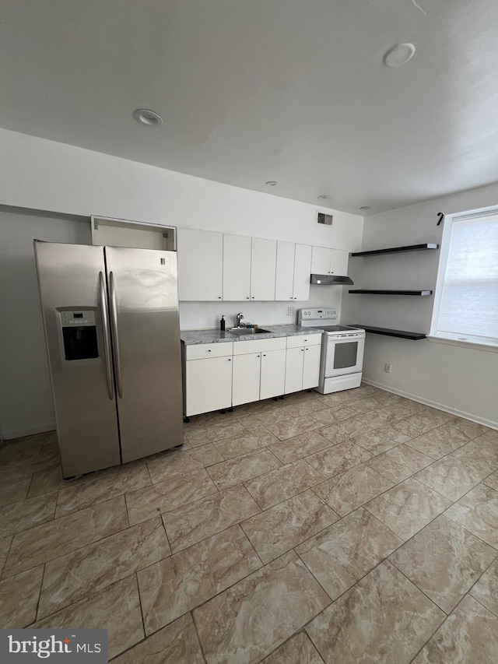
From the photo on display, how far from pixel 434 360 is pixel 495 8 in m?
3.27

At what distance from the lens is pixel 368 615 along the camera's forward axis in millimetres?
1231

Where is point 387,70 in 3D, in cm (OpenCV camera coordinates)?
(77, -146, 142)

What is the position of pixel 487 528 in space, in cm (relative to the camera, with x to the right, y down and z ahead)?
(160, 132, 171)

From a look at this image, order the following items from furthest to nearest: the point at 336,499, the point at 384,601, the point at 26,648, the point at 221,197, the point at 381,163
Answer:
the point at 221,197
the point at 381,163
the point at 336,499
the point at 384,601
the point at 26,648

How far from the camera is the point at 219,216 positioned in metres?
3.11

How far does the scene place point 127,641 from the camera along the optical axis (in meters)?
1.11

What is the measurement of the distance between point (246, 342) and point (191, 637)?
226 centimetres

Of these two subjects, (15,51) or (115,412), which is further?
(115,412)

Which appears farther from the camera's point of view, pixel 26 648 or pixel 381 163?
pixel 381 163

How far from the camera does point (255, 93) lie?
5.30 feet

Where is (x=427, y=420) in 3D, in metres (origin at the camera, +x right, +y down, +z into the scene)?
(2.17, 1.08, 3.10)

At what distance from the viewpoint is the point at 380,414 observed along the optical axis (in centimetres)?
322

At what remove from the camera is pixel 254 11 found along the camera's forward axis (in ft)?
3.71

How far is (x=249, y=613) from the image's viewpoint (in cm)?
123

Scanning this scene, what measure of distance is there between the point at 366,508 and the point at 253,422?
55.3 inches

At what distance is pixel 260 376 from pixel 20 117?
10.2 ft

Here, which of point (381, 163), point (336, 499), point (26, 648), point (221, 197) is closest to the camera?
point (26, 648)

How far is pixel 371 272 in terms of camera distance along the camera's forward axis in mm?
4164

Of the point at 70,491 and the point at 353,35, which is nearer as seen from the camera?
the point at 353,35

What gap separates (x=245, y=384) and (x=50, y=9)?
118 inches

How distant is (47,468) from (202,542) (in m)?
1.52

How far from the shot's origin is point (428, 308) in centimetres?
350
